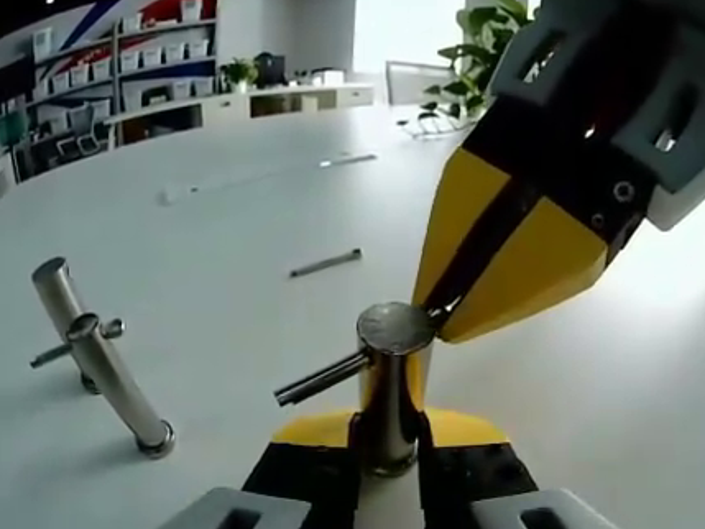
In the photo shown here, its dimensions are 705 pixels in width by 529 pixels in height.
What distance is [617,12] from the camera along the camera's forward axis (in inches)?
2.50

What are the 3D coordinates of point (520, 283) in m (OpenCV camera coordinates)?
(0.040, 0.005, 0.077)

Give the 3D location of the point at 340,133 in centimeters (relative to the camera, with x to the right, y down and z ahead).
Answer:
(-2.6, -25.9, 65.9)

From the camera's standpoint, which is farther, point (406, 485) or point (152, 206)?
point (152, 206)

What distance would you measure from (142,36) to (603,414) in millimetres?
5586

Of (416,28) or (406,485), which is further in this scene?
(416,28)

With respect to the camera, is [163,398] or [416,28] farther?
[416,28]

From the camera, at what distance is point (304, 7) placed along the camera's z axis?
445.7 cm

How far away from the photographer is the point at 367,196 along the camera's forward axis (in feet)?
1.142

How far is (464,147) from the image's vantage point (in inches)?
3.70

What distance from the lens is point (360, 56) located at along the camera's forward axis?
3.817 meters

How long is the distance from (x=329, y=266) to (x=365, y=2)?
14.949ft

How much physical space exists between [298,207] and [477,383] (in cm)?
23.5

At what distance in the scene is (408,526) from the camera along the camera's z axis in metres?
0.092

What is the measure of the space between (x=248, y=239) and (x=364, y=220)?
0.098 metres

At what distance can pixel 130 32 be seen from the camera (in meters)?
3.250

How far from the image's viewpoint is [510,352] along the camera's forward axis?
6.33 inches
